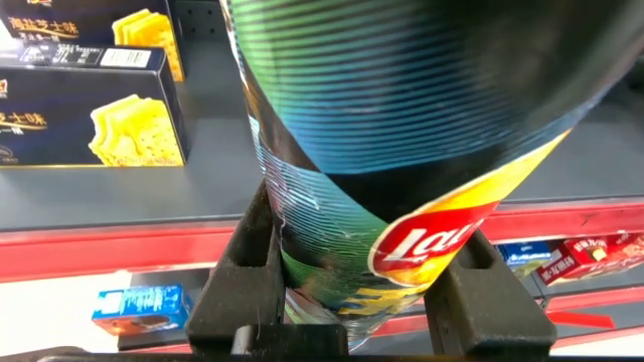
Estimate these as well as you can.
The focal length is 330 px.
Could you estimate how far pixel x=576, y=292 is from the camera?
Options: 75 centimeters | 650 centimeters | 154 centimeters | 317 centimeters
75 centimeters
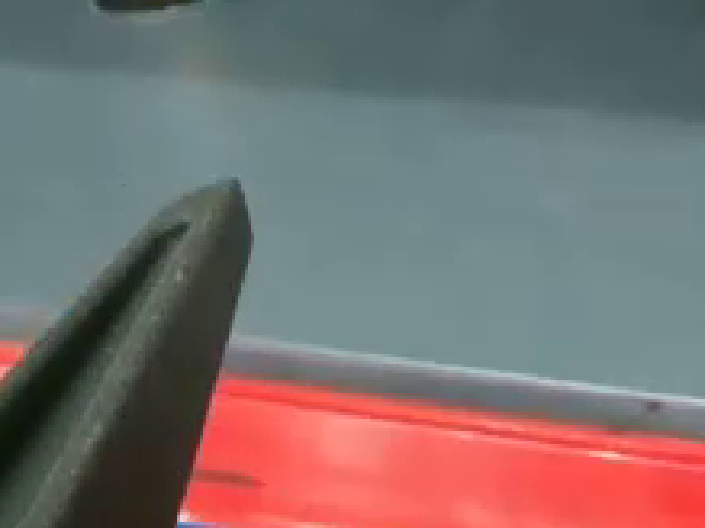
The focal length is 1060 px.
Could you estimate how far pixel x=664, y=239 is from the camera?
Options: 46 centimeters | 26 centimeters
26 centimeters
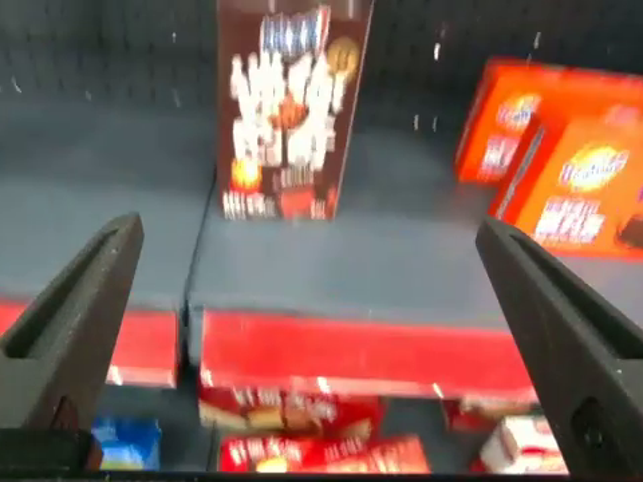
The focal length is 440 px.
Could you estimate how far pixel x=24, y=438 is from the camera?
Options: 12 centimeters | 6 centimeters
6 centimeters
